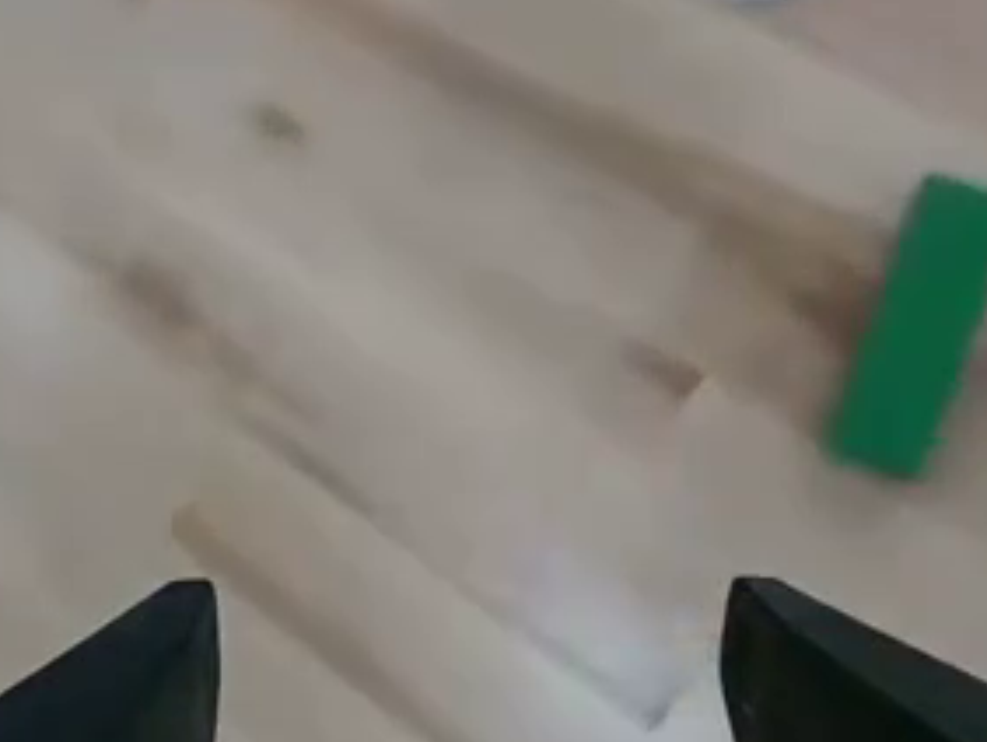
Is the green block at (922, 323) too wide for gripper fingers that max out at 2 inches?
No.

Right or left? Which way must the green block at (922, 323) be moved for it to appear horizontally centred in the photo?
Left.

